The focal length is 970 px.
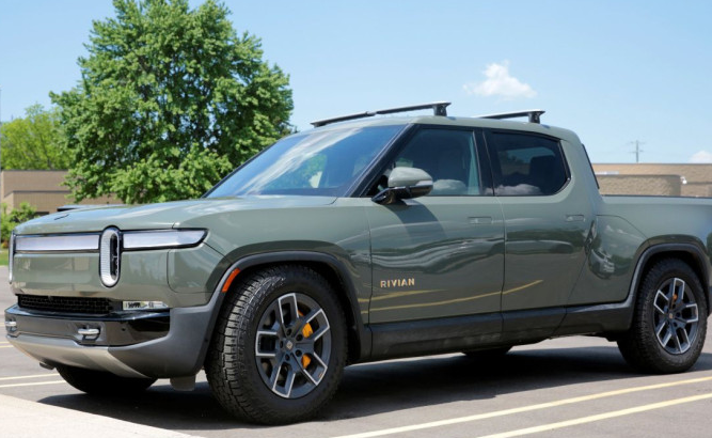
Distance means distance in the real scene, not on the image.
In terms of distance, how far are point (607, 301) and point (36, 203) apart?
7192 cm

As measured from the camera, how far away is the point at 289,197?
6.17 meters

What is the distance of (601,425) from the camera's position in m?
5.61

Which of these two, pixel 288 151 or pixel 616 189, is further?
pixel 616 189

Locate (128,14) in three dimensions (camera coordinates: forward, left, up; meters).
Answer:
(44.71, 10.45, 9.40)

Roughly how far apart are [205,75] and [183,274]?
38.7 meters

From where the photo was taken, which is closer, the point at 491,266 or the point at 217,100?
the point at 491,266

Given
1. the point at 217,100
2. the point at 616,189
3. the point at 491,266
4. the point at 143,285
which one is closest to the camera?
the point at 143,285

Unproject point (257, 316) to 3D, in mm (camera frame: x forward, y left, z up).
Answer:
(5468, 552, -549)

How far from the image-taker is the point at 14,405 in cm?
590

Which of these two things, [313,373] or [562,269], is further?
[562,269]

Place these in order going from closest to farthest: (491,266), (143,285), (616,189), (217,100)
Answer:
(143,285), (491,266), (217,100), (616,189)

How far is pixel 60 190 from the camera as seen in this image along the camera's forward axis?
250ft

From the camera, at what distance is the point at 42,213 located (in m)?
74.6

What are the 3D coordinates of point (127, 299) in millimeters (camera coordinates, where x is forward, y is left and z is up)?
(5391, 1264, -446)

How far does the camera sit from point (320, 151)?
6769mm

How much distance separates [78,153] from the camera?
145 feet

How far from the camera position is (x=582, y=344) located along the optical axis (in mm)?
10701

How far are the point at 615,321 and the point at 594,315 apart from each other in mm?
277

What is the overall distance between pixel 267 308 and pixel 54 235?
140cm

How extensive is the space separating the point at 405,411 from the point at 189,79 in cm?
3891

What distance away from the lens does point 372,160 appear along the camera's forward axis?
6341 mm

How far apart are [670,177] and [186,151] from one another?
35436 millimetres
